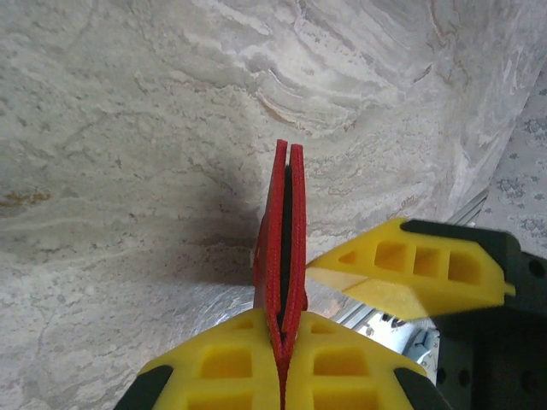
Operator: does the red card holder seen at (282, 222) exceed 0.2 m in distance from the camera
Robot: No.
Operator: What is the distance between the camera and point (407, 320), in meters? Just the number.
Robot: 0.151
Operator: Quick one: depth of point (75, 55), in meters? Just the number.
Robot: 0.077
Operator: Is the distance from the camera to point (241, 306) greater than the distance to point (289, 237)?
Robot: Yes.
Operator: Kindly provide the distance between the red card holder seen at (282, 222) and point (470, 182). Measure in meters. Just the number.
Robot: 0.485
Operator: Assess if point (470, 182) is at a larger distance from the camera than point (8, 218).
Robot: Yes.
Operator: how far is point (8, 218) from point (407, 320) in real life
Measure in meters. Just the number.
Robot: 0.151
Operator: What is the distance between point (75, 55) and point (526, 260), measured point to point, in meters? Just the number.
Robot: 0.146
